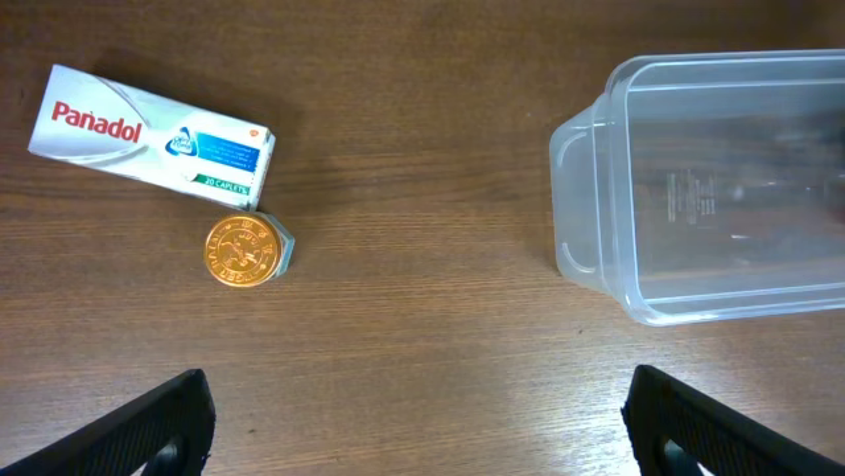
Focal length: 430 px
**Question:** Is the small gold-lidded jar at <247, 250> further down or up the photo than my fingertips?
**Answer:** up

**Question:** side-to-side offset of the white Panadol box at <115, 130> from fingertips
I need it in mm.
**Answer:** 174 mm left

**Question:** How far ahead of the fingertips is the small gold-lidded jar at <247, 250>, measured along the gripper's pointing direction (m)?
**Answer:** 0.129 m

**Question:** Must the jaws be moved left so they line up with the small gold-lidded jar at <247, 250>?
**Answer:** yes

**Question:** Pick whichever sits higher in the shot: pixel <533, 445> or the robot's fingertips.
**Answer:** the robot's fingertips

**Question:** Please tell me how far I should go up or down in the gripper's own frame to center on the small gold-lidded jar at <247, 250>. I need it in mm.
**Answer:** 32 mm down

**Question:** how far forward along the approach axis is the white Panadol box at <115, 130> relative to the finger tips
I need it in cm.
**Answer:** 17.1 cm

